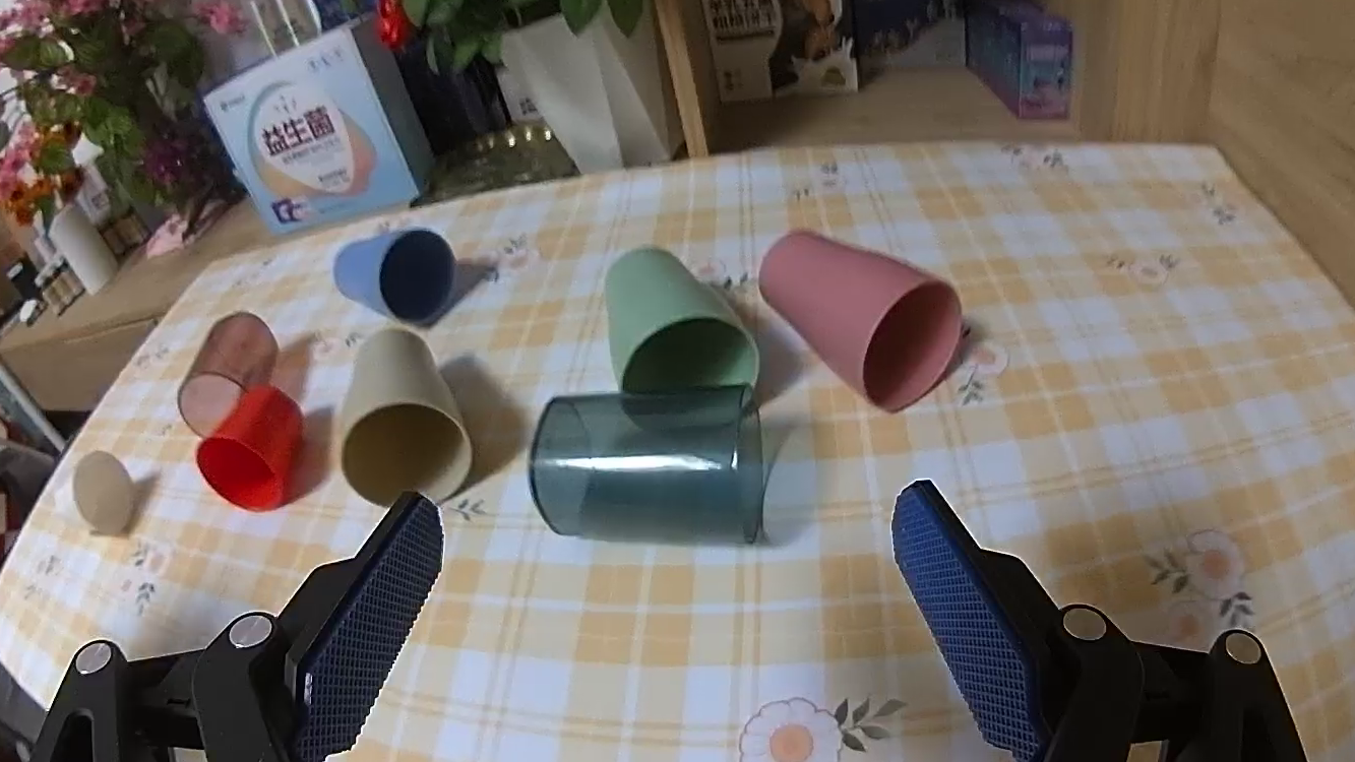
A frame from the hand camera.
(1) Which way would a fan aimed from the red cup at pixel <234, 465> at the pink cup at pixel <861, 287> push the air, left or right as seen by the camera?
Solution: right
(2) If the pink cup at pixel <861, 287> were mistakenly moved to exactly where the red cup at pixel <234, 465> is, would it shift to the left or right?
Solution: left
(3) Suppose the beige cup at pixel <404, 438> gets nudged to the left in the picture; would it end up more centred?
Solution: no
